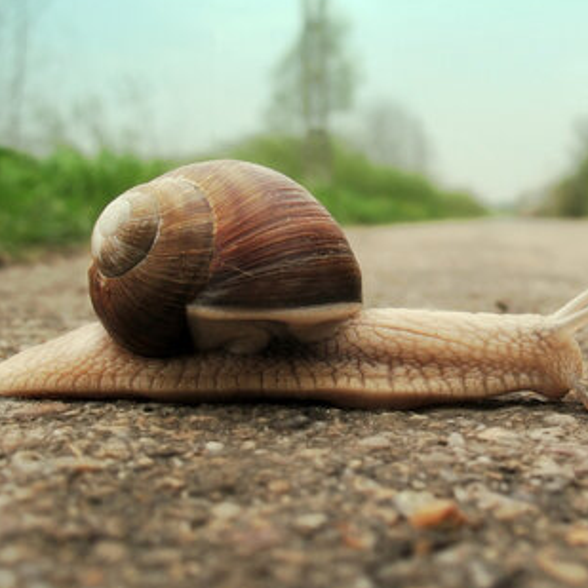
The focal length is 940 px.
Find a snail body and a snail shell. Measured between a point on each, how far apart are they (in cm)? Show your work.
Snail body: at (309, 345), depth ≈ 14.0 cm
Snail shell: at (219, 263), depth ≈ 13.3 cm
Offset in the image plane ≈ 1.7 cm
Depth offset = 14.0 - 13.3 = 0.7 cm
Straight-line distance = √(offset in the image plane² + depth offset²) = √(1.7² + 0.7²) = 1.8 cm
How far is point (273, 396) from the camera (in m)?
0.134
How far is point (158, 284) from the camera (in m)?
0.133
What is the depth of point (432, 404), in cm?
13.4
